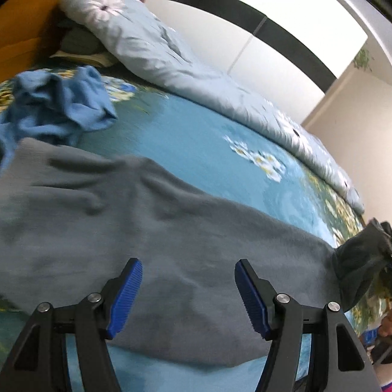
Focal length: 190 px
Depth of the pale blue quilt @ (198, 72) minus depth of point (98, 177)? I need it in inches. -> 17.4
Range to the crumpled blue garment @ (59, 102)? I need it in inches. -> 6.5
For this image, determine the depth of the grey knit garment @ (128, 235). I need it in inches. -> 6.3
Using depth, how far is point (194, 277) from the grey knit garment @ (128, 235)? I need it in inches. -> 3.0
